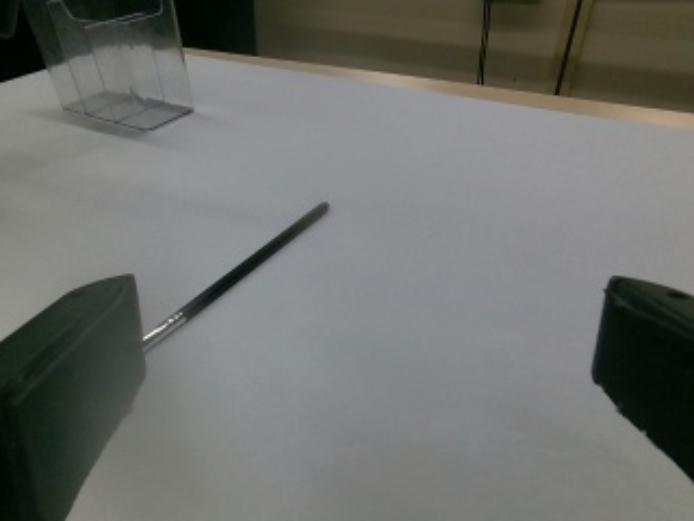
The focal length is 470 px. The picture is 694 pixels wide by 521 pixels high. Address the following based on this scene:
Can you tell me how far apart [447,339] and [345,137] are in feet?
0.71

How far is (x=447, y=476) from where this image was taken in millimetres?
155

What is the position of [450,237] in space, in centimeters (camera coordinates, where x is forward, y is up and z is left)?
(26.2, 1.2, -5.6)

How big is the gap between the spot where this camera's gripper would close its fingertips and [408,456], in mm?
79

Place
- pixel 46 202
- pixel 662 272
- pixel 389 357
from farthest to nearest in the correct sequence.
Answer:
pixel 46 202, pixel 662 272, pixel 389 357

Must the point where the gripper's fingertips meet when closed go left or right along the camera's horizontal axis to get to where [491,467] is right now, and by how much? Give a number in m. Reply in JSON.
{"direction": "right", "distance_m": 0.044}

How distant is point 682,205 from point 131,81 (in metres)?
0.39

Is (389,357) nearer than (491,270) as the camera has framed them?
Yes

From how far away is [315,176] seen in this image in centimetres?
32.1

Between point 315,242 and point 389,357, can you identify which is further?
point 315,242

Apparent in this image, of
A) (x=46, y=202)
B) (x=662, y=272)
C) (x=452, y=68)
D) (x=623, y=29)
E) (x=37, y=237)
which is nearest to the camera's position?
(x=662, y=272)

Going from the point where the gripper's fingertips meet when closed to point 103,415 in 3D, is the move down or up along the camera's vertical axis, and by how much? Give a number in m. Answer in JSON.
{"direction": "down", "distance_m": 0.018}

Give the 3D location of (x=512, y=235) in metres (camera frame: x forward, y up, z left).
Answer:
(0.261, 0.014, -0.090)

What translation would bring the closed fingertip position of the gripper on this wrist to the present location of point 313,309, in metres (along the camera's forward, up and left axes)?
(0.106, -0.016, 0.019)

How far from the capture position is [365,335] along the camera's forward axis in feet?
0.68

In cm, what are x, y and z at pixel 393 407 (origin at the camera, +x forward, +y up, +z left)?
(17.7, -5.5, -1.7)

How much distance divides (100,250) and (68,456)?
0.22 m

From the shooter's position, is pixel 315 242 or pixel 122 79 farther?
pixel 122 79

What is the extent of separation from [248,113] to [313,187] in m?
0.15

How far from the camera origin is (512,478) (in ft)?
0.51

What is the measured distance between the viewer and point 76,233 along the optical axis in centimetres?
27.3

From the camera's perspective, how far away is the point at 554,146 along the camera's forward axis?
1.140ft

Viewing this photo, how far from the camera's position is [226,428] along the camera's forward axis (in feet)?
0.56

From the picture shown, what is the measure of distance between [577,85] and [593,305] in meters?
1.38

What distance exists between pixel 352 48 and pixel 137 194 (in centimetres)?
142.8

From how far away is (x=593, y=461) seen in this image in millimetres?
158

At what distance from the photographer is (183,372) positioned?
19.0 centimetres
